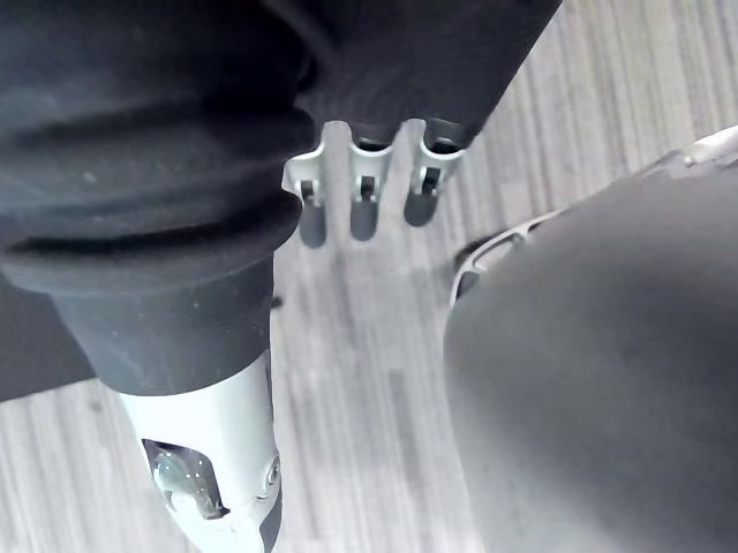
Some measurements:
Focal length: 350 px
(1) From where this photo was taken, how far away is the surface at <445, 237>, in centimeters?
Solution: 58.0cm.
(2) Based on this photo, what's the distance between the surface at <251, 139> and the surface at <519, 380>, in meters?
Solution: 0.138m.
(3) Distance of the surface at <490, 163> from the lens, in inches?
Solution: 22.1in.
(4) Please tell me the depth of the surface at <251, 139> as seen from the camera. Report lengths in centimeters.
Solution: 4.7cm.
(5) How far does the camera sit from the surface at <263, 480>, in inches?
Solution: 3.7in.
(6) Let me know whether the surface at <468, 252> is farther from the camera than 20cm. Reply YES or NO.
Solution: YES.
